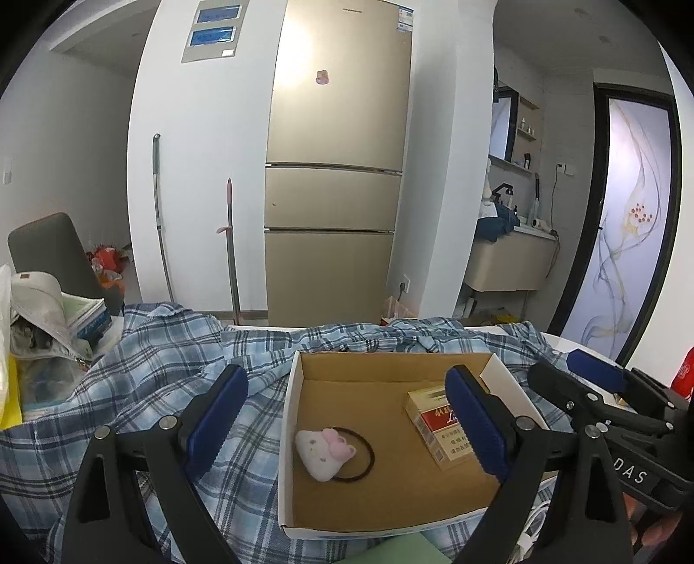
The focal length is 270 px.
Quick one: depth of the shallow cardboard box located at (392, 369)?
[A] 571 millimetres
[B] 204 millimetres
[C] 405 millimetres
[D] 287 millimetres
[D] 287 millimetres
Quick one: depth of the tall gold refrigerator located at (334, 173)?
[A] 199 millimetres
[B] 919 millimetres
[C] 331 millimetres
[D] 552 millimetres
[B] 919 millimetres
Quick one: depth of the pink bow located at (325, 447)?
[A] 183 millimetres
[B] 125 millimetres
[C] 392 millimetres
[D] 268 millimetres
[A] 183 millimetres
